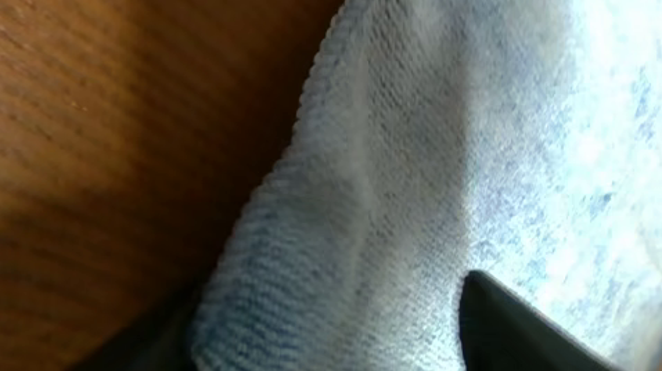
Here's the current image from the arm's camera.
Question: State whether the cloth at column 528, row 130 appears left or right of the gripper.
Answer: right

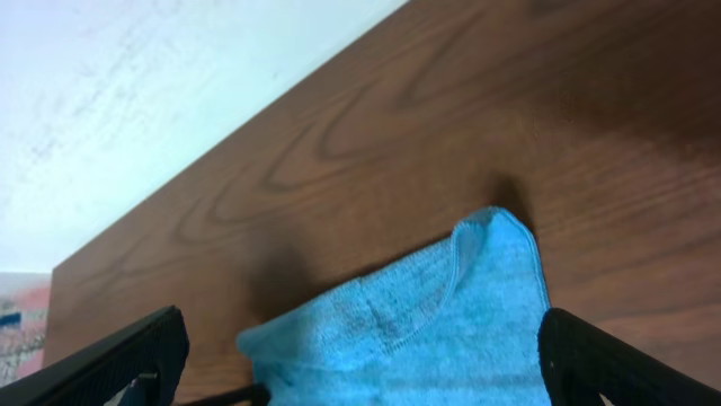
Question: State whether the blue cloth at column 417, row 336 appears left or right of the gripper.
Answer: right

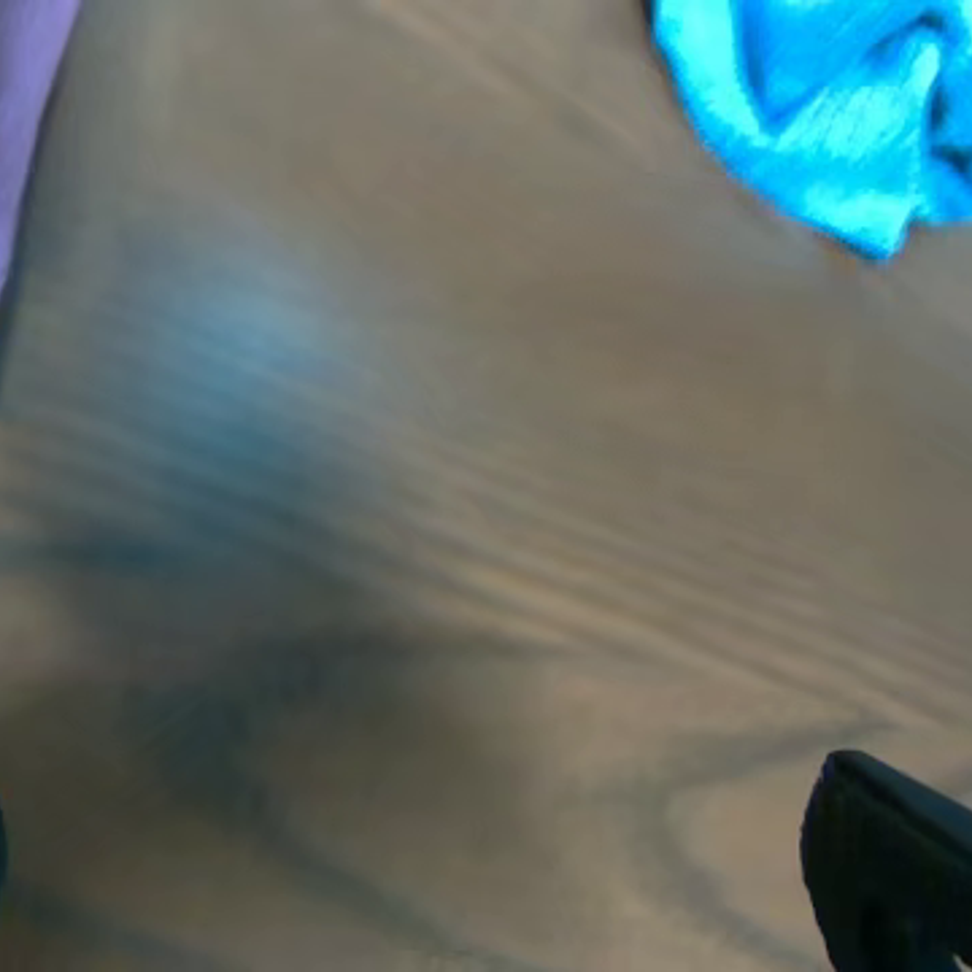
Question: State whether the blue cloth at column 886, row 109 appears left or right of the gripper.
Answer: right

